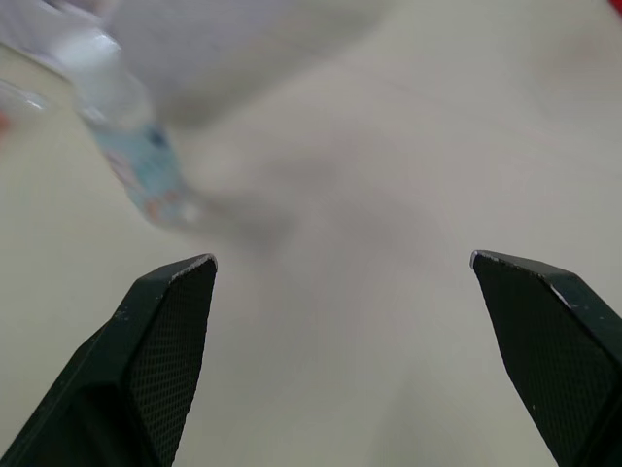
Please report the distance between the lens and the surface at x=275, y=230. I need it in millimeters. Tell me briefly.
I'd estimate 220mm.
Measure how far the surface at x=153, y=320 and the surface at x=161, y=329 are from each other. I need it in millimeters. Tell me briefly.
About 3mm apart.
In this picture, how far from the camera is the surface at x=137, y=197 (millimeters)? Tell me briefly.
208mm.
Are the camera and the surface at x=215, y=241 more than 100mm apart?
Yes.
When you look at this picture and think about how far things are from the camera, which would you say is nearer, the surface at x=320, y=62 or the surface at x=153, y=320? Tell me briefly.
The surface at x=153, y=320 is the nearer one.
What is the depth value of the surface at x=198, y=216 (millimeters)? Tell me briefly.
Looks like 225mm.
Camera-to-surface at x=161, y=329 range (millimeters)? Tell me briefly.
Around 66mm.
